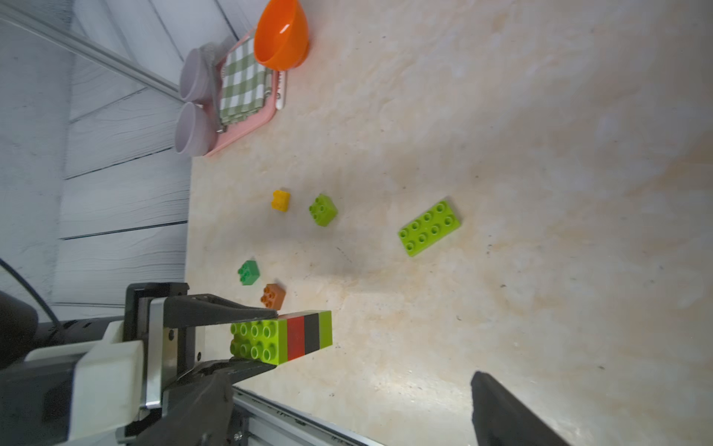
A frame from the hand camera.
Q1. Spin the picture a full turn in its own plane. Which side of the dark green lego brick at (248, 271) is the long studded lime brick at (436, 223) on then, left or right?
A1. Right

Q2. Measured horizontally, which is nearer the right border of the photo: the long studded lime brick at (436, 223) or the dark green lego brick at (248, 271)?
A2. The long studded lime brick

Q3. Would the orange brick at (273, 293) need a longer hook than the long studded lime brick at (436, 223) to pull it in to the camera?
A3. Yes

